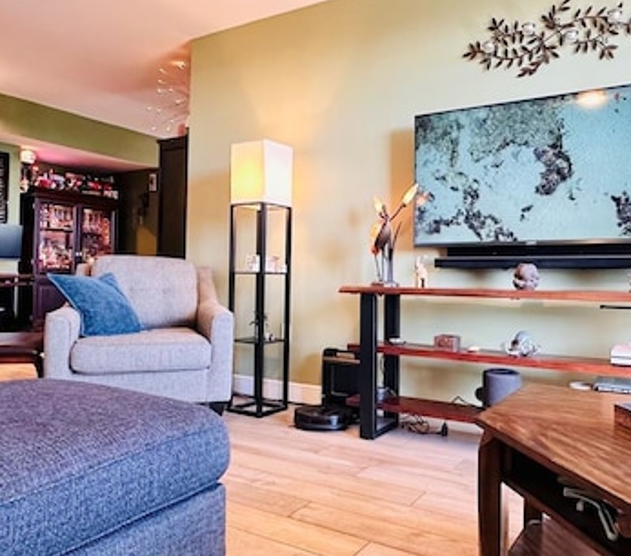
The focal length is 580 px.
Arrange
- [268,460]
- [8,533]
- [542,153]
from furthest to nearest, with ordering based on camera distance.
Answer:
[542,153] > [268,460] > [8,533]

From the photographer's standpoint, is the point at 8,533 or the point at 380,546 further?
the point at 380,546

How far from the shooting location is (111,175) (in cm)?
776

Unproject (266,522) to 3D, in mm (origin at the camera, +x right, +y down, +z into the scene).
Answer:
(-159, 741, 1765)

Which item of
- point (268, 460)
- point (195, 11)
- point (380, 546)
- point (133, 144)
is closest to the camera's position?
point (380, 546)

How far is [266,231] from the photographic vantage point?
11.0ft

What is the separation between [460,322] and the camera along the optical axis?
10.1 ft

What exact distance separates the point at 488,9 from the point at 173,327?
7.79 ft

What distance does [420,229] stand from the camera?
3066mm

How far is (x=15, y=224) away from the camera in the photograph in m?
5.73

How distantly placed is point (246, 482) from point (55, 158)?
580 cm

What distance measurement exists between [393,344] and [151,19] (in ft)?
8.30

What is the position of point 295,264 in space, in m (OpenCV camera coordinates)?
(-0.14, -0.09, 3.54)

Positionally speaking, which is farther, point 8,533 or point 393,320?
point 393,320

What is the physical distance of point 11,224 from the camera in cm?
567

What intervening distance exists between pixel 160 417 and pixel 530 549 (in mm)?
1022

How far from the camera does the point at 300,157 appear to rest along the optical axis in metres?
3.52

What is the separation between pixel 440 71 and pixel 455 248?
3.06 ft

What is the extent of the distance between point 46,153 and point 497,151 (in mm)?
5258

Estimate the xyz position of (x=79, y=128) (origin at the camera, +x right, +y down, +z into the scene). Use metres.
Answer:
(-2.56, -1.62, 5.95)

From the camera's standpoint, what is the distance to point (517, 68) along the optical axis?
9.76 ft

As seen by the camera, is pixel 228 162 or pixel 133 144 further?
pixel 133 144

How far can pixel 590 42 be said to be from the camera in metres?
2.84
